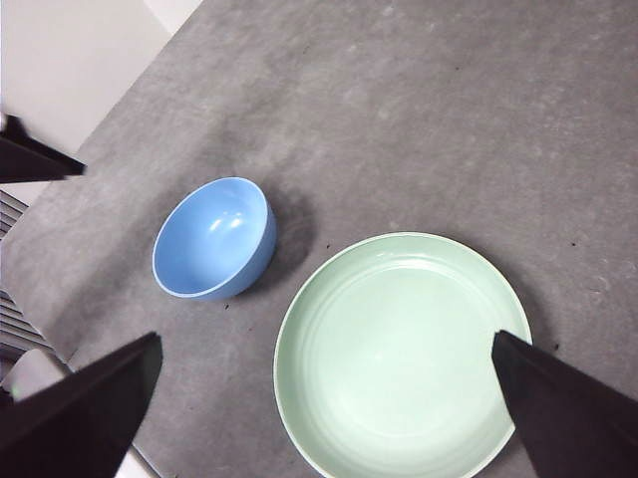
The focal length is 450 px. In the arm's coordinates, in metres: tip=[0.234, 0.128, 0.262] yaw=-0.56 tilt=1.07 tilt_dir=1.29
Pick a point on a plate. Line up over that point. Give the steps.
Plate: pixel (389, 390)
Spot straight below the gripper: (479, 470)
Gap right in the image: about -0.059 m
Gap up in the image: about 0.060 m
Image right, in the arm's axes = (cos(yaw), sin(yaw)) = (cos(-0.56), sin(-0.56)) = (0.847, -0.531)
Image up, in the arm's axes = (-sin(yaw), cos(yaw)) = (0.531, 0.847)
Move = gap right * image right + gap up * image up = -0.059 * (0.847, -0.531) + 0.060 * (0.531, 0.847) = (-0.018, 0.082) m
Goal = tip + move = (0.234, 0.128) + (-0.018, 0.082) = (0.216, 0.210) m
Distance to move = sqrt((-0.018)^2 + 0.082^2) = 0.084 m
Already lined up (within 0.02 m)? 0.084 >= 0.02, so no
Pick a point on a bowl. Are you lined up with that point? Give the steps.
Bowl: pixel (215, 241)
Spot straight below the gripper: (479, 470)
Gap right in the image: about -0.239 m
Gap up in the image: about 0.241 m
Image right, in the arm's axes = (cos(yaw), sin(yaw)) = (cos(-0.56), sin(-0.56)) = (0.847, -0.531)
Image up, in the arm's axes = (-sin(yaw), cos(yaw)) = (0.531, 0.847)
Move = gap right * image right + gap up * image up = -0.239 * (0.847, -0.531) + 0.241 * (0.531, 0.847) = (-0.074, 0.331) m
Goal = tip + move = (0.234, 0.128) + (-0.074, 0.331) = (0.160, 0.459) m
Distance to move = sqrt((-0.074)^2 + 0.331^2) = 0.339 m
Lined up (within 0.02 m)? 0.339 >= 0.02, so no
